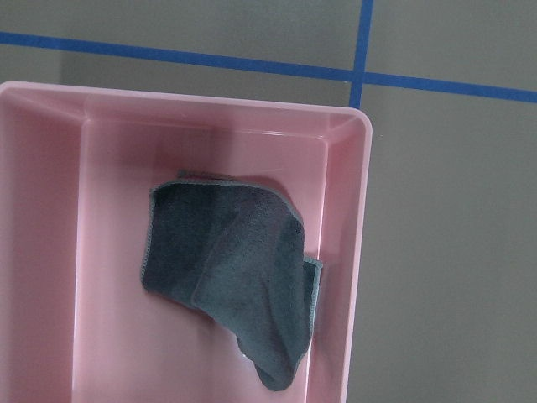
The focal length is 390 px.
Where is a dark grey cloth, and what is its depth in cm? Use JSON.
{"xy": [224, 253], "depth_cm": 31.3}
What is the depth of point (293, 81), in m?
0.35
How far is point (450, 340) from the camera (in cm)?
37.0
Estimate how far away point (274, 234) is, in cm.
33.7
